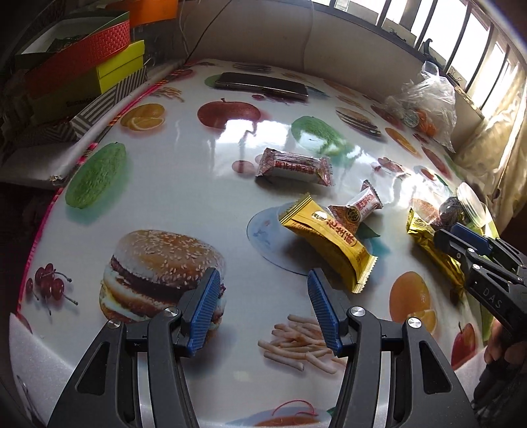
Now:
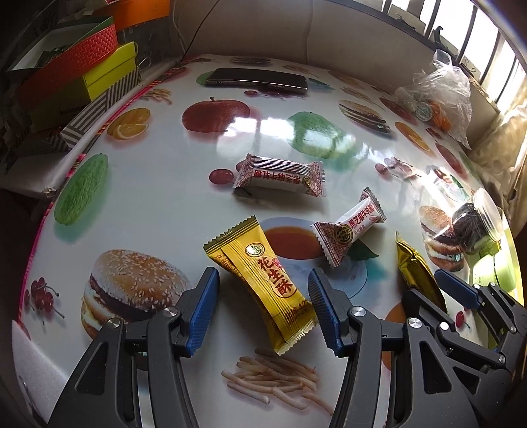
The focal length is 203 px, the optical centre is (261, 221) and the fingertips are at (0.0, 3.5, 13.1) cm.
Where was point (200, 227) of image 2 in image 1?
[228, 209]
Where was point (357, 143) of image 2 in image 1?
[353, 144]
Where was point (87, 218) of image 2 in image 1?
[105, 202]
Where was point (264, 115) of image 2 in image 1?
[273, 117]
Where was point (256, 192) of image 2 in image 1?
[276, 180]
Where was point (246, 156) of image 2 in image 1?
[264, 150]
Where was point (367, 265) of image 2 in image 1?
[371, 243]
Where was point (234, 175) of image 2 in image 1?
[254, 165]
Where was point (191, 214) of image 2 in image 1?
[218, 197]
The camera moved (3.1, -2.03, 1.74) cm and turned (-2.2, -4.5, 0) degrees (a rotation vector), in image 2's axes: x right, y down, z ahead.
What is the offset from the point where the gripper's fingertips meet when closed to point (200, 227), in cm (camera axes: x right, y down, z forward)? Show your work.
Same point in image 1: (228, 209)
Lens distortion: small
Without the rotation = (228, 209) rotated by (2.2, 4.5, 0) degrees = (244, 201)
Parallax in x = 244 - 200 = 44 px
Pixels from centre = 244 - 261 = -17 px
Depth = (focal length × move right - pixels from centre × move ahead) / parallax = (203 × 3.1 - (-17) × 1.74) / 44 = (629.3 - (-29.58)) / 44 = 658.88 / 44 = 15.0 cm
Right of the camera ≈ -4.7 cm
Down from the camera ≈ 0.5 cm
From the fingertips = (right, down, depth) - fingertips = (-4.7, 0.5, 15.0) - (0.0, 3.5, 13.1) = (-4.7, -3.0, 1.9) cm
Between the fingers? no
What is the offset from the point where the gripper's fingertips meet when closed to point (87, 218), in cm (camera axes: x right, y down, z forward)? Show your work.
Same point in image 1: (105, 202)
Lens distortion: too large to triangulate
Depth by eye ≈ 13.3 cm
Right of the camera ≈ -15.7 cm
Down from the camera ≈ -0.2 cm
From the fingertips = (right, down, depth) - fingertips = (-15.7, -0.2, 13.3) - (0.0, 3.5, 13.1) = (-15.7, -3.7, 0.2) cm
Between the fingers? no
